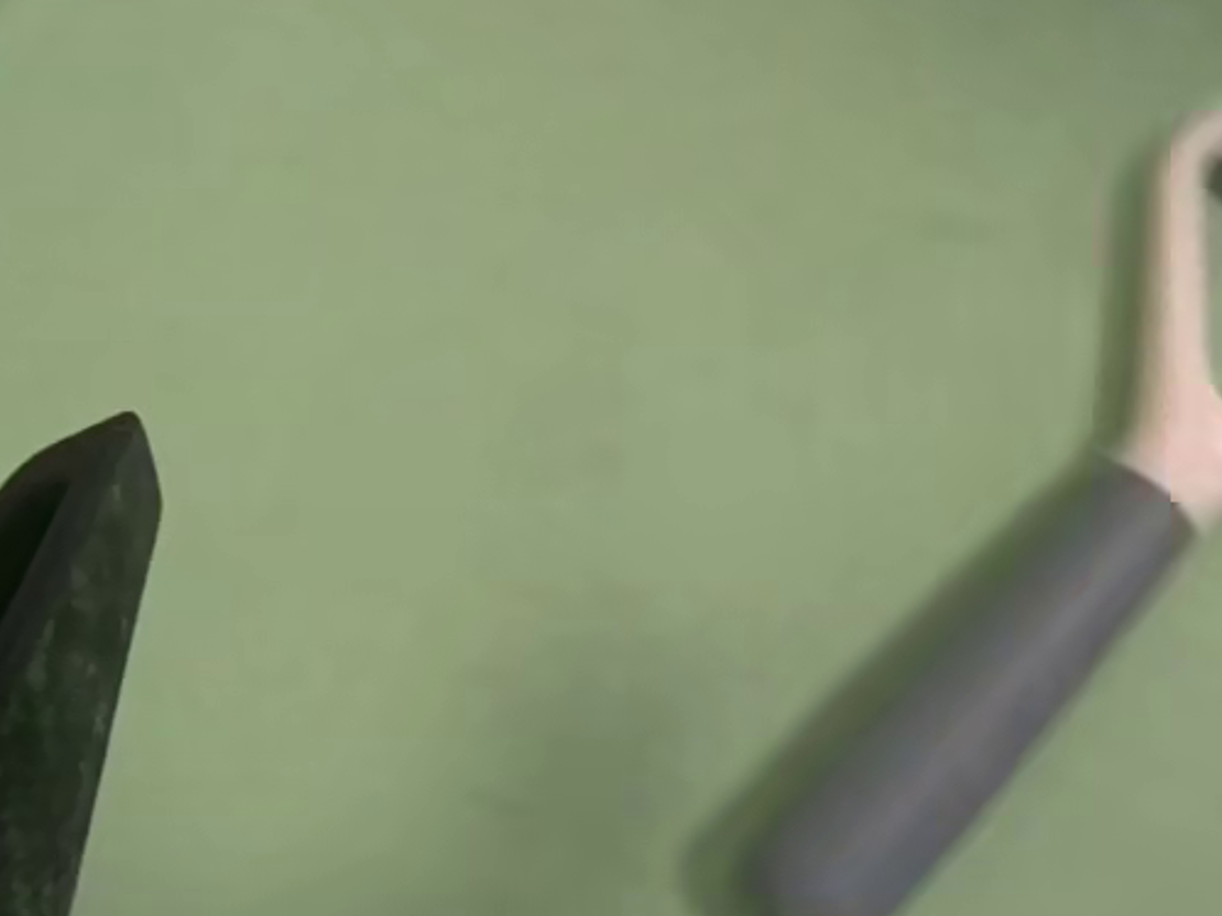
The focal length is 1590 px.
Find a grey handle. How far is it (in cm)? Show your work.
Position in the image: (868, 831)
Edges: (917, 669), (1021, 758)
Span in the image = √((1021 - 917)² + (758 - 669)²) = 137 px
True span ≈ 1.9 cm
Depth = focal length · true span / span in the image = 1590 · 1.9 / 137 = 22.1 cm
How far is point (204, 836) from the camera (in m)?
0.244
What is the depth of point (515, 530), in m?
0.246
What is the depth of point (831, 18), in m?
0.250
